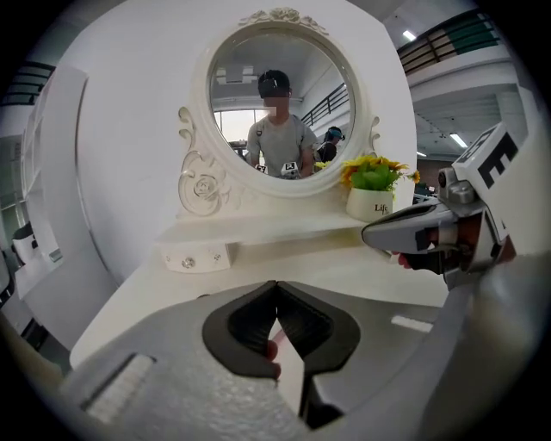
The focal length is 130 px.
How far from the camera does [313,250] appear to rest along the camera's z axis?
349 millimetres

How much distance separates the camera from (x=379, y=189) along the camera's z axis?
0.865 feet

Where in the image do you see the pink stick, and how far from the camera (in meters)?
(278, 337), 0.147 meters

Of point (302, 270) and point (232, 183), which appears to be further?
point (232, 183)

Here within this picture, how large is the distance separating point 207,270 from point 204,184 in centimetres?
21.5

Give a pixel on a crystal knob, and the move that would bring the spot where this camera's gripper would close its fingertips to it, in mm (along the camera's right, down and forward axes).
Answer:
(188, 262), offset (-202, 43, 143)

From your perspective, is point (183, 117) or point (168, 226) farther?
point (168, 226)

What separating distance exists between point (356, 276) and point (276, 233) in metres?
0.199

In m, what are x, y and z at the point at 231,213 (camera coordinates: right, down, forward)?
(-0.125, -0.018, 0.362)

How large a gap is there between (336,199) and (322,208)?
0.178 ft

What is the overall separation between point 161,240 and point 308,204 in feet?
1.307

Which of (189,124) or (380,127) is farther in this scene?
(380,127)

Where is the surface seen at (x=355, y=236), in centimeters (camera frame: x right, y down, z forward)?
(26.6, 5.6, 38.4)

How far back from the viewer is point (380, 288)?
19.9cm

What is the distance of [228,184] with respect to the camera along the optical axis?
1.094ft

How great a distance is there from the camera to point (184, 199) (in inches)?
12.49

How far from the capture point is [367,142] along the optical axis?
1.102 ft

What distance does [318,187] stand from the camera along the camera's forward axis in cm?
35.6

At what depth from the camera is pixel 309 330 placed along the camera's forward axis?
2.44 inches
